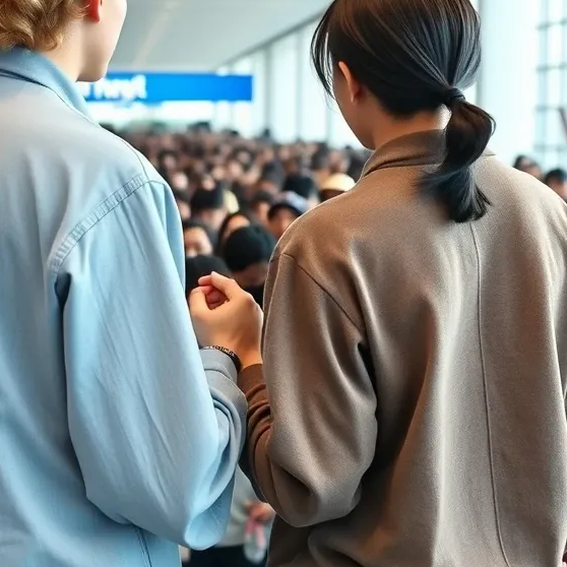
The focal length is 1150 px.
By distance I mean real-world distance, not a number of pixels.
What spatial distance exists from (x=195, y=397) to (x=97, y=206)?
0.29 metres

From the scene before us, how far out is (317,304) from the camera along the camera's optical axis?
168 centimetres

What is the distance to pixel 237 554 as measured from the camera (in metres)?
4.31

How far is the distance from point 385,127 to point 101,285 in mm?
584

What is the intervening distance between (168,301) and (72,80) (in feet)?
1.31

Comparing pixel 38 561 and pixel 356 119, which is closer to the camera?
pixel 38 561

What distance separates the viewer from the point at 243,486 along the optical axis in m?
4.21

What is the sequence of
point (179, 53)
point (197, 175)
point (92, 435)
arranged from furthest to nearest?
point (179, 53) → point (197, 175) → point (92, 435)

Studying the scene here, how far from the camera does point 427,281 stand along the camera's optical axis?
67.7 inches

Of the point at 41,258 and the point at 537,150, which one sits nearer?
the point at 41,258

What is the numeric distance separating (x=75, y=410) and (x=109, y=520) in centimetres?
20

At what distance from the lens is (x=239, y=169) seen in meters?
16.7

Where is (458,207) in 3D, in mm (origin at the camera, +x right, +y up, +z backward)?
(263, 114, -1738)

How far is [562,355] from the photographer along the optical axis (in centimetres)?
189

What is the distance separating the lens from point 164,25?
106 feet

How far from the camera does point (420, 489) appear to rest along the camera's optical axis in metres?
1.73

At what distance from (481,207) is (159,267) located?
542mm

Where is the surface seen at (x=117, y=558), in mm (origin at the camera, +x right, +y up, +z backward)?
(-229, -378, -1581)

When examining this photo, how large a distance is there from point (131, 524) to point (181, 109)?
2934 inches

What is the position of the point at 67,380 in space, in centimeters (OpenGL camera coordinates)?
(-28, -13, -148)

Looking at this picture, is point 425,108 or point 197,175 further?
point 197,175

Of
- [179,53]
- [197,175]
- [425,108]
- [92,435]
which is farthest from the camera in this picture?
[179,53]

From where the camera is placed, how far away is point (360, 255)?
66.8 inches
